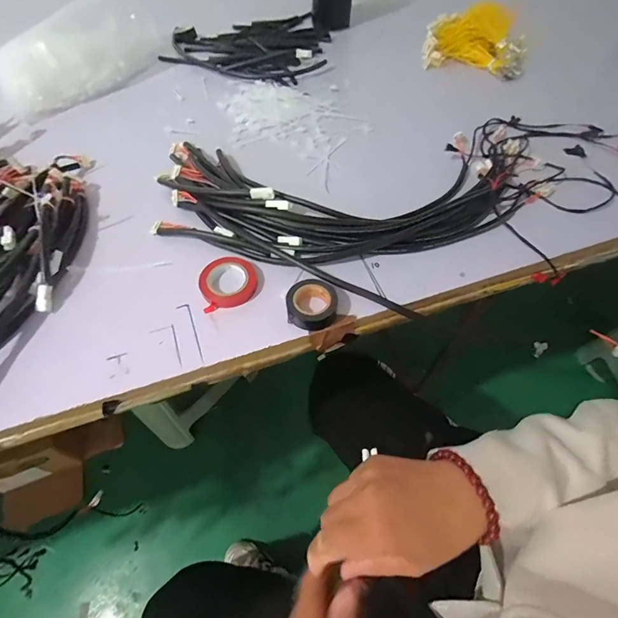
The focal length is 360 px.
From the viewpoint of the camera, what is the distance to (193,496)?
96.6cm

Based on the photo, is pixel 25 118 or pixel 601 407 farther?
pixel 25 118

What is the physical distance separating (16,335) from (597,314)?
4.422 feet

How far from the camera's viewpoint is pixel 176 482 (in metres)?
0.972

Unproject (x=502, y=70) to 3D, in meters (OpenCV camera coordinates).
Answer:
(0.337, -0.416, 0.613)

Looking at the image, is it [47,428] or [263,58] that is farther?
[263,58]

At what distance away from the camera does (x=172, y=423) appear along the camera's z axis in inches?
38.73

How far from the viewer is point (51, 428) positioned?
323 mm

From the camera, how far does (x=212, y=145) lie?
1.725 ft

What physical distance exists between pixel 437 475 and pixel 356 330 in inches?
5.89

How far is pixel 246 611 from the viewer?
563 millimetres

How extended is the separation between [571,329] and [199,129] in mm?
1193

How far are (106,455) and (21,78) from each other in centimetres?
88.7

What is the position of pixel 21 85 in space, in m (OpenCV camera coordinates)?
(-0.452, -0.353, 0.550)

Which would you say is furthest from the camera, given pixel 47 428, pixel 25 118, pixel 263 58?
pixel 263 58

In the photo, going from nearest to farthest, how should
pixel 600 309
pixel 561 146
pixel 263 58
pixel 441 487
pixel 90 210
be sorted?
pixel 441 487
pixel 90 210
pixel 561 146
pixel 263 58
pixel 600 309

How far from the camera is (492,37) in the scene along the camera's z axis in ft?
2.106

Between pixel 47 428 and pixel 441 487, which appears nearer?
pixel 441 487

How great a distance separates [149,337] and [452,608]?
390 mm

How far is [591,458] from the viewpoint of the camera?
29.1cm

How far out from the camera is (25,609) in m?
0.826

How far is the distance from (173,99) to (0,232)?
358 millimetres

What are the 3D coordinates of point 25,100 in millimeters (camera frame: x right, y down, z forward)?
(-449, -330, 553)
